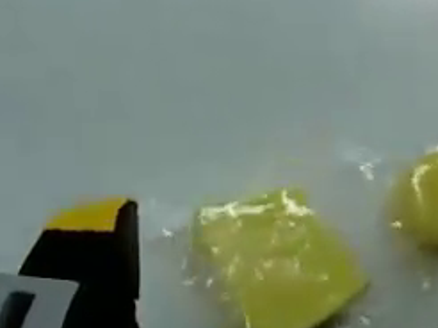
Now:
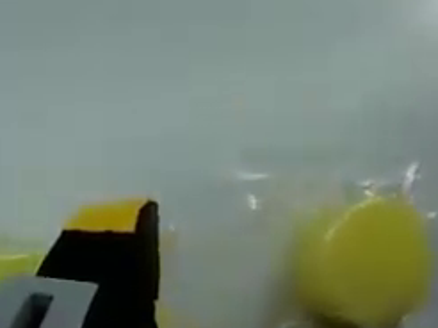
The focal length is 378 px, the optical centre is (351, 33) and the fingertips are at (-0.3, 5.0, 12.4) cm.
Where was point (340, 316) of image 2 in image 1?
[432, 239]
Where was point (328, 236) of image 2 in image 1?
[414, 183]
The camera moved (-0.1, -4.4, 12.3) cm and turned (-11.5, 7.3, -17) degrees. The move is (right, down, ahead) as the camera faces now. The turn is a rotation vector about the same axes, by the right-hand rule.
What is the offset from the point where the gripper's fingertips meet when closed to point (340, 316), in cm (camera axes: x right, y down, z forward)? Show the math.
Match in image 1: (432, 239)
Lens distortion: too large to triangulate
Estimated depth ~ 14.4 cm
Right of the camera ~ -0.5 cm
Down from the camera ~ 13.5 cm
Offset = (right, down, depth) - fingertips = (-0.5, 13.5, 14.4) - (-0.3, 5.0, 12.4) = (-0.2, 8.5, 2.0) cm
Would the fingertips close on that exact spot? no
